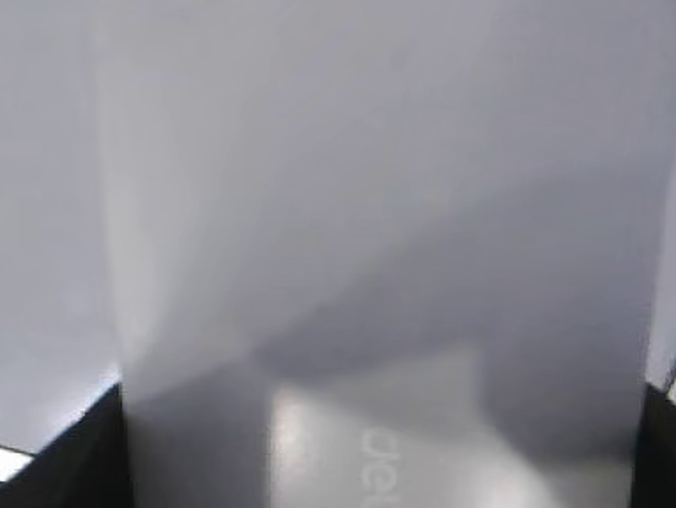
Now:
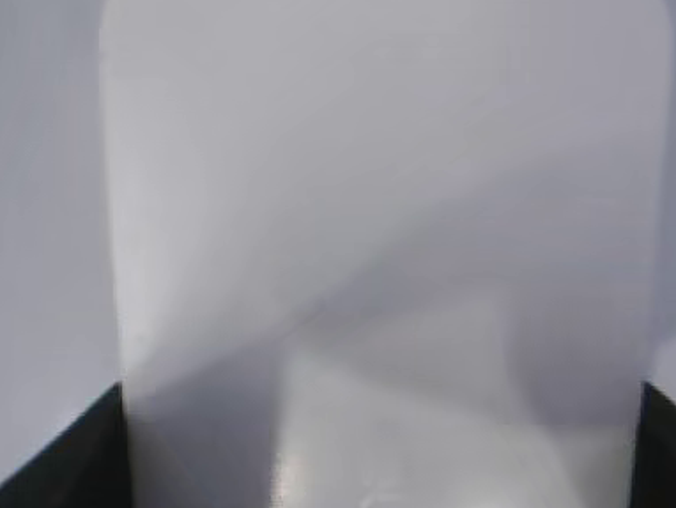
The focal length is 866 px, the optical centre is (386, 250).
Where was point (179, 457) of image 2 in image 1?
moved
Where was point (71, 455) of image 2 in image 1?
on the gripper
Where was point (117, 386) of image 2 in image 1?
on the gripper
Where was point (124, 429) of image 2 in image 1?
on the gripper
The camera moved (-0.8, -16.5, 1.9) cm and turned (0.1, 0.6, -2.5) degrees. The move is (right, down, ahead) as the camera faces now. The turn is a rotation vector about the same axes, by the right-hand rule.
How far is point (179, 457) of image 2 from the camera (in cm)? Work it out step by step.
In image 1: it moved, so can't triangulate
Estimated depth ~ 10.2 cm
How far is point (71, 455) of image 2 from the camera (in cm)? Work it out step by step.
In image 1: it moves with the camera, so can't triangulate
Estimated depth ~ 9.4 cm
